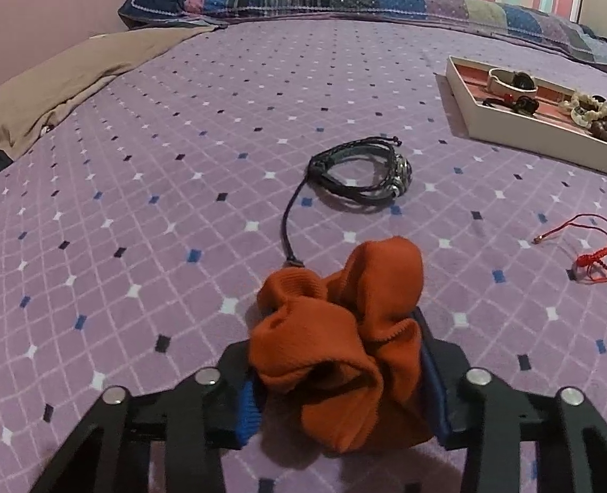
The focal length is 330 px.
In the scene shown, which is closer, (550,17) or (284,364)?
(284,364)

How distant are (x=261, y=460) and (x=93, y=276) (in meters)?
0.134

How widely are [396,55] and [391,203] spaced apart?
1.515 ft

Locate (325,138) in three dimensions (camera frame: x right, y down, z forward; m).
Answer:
(0.017, -0.087, 0.256)

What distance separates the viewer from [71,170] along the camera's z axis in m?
0.248

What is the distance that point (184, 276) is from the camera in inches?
6.26

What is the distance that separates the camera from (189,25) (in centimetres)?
80.4

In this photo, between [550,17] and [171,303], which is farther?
[550,17]

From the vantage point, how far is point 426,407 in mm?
79

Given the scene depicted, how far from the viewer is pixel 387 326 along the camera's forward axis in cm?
9.1

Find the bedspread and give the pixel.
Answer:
(181, 135)

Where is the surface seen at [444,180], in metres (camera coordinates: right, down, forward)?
(0.098, -0.046, 0.212)

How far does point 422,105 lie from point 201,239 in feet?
0.929

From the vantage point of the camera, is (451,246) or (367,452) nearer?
(367,452)

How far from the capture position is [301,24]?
2.556ft

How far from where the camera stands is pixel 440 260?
6.39 inches

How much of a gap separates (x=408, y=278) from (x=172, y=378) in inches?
3.99

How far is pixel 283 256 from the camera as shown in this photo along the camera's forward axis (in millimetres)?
165
